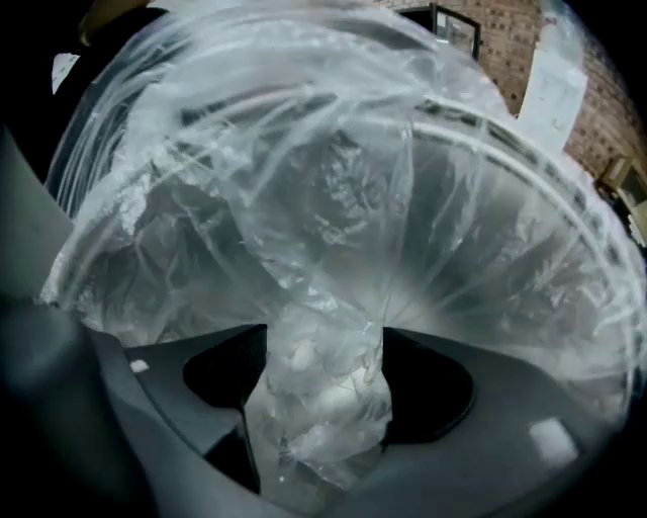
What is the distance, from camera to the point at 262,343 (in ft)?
0.27

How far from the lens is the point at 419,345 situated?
0.163 feet

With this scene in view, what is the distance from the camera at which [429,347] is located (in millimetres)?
45

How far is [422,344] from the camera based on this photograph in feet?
0.16

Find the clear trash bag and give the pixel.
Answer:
[333,192]

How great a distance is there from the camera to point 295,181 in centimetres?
21.4

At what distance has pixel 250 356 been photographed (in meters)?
0.07
